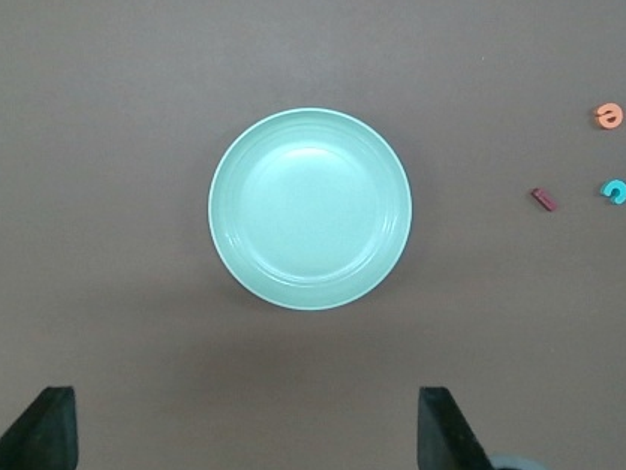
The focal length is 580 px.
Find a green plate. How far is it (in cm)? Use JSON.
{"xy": [312, 210], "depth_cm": 58.4}
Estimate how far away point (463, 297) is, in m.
0.596
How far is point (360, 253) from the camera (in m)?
0.584
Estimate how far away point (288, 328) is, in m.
0.596
